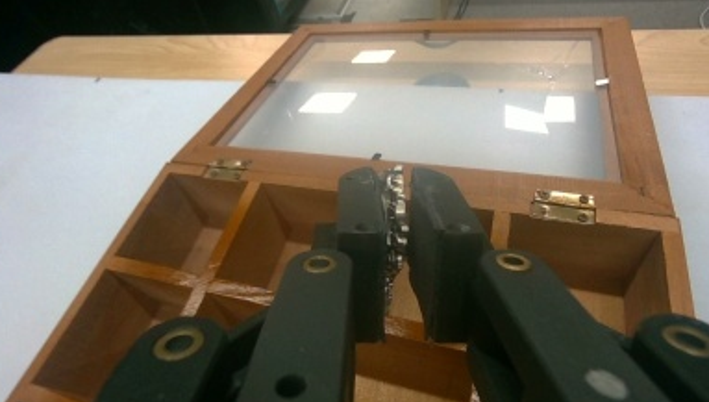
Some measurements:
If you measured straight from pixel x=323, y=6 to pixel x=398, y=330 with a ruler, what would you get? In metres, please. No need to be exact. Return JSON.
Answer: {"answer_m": 1.70}
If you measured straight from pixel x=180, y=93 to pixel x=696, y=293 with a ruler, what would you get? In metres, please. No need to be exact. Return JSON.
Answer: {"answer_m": 0.40}
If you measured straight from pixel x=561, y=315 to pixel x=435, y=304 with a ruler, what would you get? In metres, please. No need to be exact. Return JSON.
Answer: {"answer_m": 0.03}
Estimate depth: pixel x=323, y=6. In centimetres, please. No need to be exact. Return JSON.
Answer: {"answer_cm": 163}
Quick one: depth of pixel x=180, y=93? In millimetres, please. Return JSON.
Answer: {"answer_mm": 374}
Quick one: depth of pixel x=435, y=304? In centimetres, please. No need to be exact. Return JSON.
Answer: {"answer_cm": 8}
